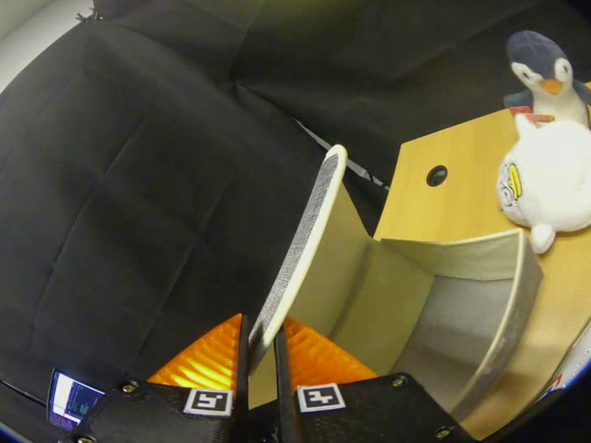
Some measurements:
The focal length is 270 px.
pixel x=94, y=371 depth from viewpoint - 63 cm
camera range to pixel x=62, y=253 - 64 cm
distance camera to pixel x=445, y=159 - 56 cm
farther from viewpoint pixel x=104, y=187 vs pixel x=393, y=42 - pixel x=104, y=187
shallower of pixel x=140, y=262 and pixel x=475, y=125 - pixel x=475, y=125
pixel x=104, y=187 / pixel x=475, y=125 distance - 108 cm
